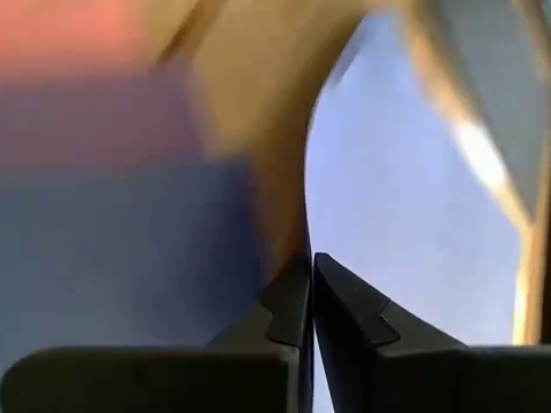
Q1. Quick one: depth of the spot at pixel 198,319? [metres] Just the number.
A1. 0.131

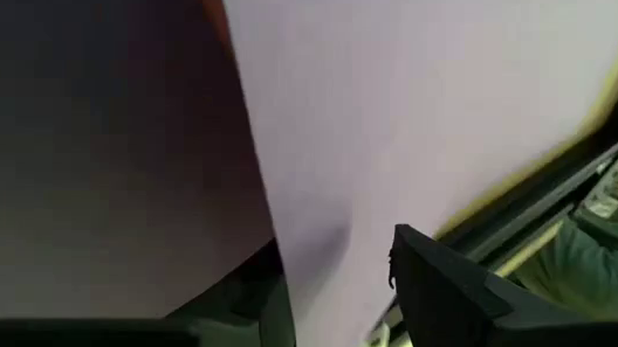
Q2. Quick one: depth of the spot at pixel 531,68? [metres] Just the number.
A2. 0.199

